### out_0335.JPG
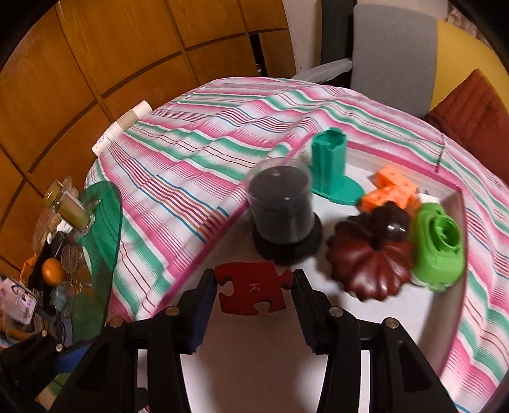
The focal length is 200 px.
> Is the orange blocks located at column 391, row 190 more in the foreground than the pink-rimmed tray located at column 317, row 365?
Nope
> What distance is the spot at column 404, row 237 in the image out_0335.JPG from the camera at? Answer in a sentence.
The spot at column 404, row 237 in the image out_0335.JPG appears at a camera distance of 7.6 cm.
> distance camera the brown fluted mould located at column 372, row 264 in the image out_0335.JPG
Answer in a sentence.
The depth of the brown fluted mould located at column 372, row 264 in the image out_0335.JPG is 9.6 cm.
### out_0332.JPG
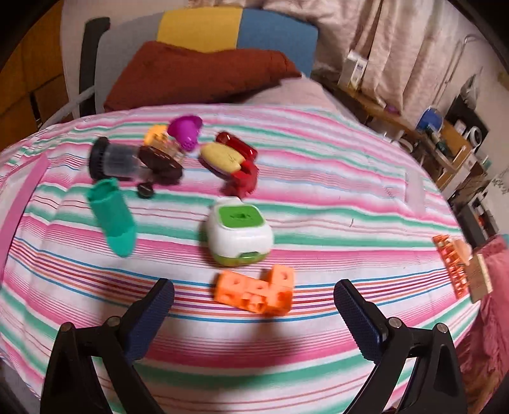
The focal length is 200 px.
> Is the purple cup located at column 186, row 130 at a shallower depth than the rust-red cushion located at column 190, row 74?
Yep
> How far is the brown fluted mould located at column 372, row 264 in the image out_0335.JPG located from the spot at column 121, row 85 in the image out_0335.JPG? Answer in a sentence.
Taking depth into account, the brown fluted mould located at column 372, row 264 in the image out_0335.JPG and the spot at column 121, row 85 in the image out_0335.JPG are 80.0 cm apart.
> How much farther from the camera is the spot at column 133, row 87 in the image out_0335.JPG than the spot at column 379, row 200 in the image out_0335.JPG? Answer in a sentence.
With the spot at column 379, row 200 in the image out_0335.JPG set to zero depth, the spot at column 133, row 87 in the image out_0335.JPG sits at 34.3 cm.
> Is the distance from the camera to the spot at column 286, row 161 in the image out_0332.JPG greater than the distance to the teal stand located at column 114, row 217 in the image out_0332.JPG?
Yep
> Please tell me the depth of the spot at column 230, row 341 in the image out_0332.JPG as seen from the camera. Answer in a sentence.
The depth of the spot at column 230, row 341 in the image out_0332.JPG is 13.2 cm.
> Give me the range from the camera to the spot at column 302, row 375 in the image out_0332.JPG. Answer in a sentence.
The camera sees the spot at column 302, row 375 in the image out_0332.JPG at a depth of 12.0 cm.
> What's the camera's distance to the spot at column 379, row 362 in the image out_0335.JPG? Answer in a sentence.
The camera sees the spot at column 379, row 362 in the image out_0335.JPG at a depth of 5.0 cm.
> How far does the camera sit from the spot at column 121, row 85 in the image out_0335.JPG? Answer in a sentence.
Measured from the camera, the spot at column 121, row 85 in the image out_0335.JPG is 43.7 cm away.
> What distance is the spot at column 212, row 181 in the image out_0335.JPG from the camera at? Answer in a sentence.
From the lens, the spot at column 212, row 181 in the image out_0335.JPG is about 22.5 cm away.
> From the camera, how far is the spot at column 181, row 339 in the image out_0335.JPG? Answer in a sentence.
The depth of the spot at column 181, row 339 in the image out_0335.JPG is 6.5 cm.
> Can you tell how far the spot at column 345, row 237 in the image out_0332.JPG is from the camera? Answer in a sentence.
Seen from the camera, the spot at column 345, row 237 in the image out_0332.JPG lies at a depth of 21.8 cm.
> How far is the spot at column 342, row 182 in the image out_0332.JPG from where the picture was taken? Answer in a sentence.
From the lens, the spot at column 342, row 182 in the image out_0332.JPG is about 28.3 cm away.
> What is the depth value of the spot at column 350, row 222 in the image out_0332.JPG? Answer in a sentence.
In camera coordinates, the spot at column 350, row 222 in the image out_0332.JPG has a depth of 23.4 cm.
